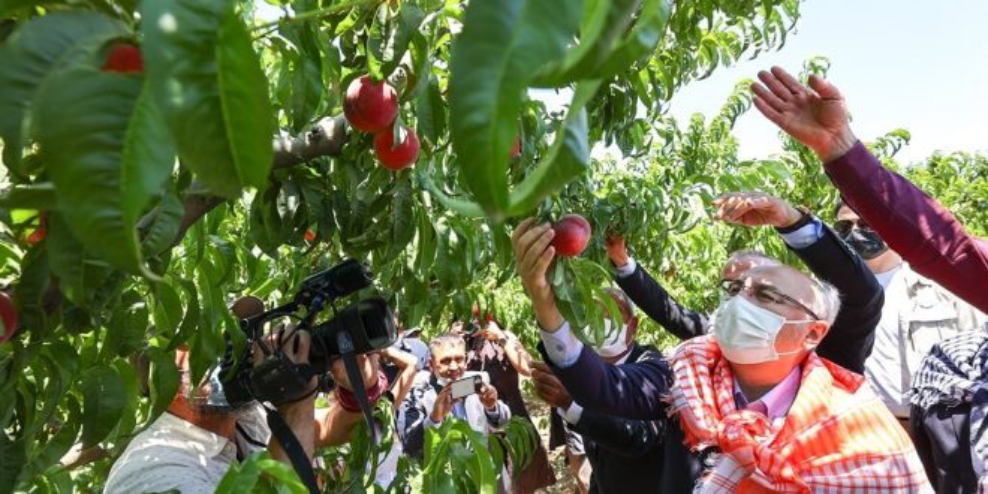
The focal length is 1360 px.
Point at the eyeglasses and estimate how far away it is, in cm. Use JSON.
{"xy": [764, 295], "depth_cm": 211.2}
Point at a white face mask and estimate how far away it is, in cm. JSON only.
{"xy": [749, 331], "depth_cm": 208.0}
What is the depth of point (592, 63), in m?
1.012
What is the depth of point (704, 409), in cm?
205.6
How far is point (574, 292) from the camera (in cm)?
180.3
